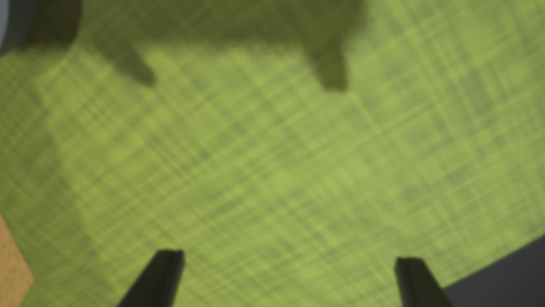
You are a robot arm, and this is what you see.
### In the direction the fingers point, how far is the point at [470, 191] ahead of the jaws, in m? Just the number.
0.054

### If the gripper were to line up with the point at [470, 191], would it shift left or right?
right

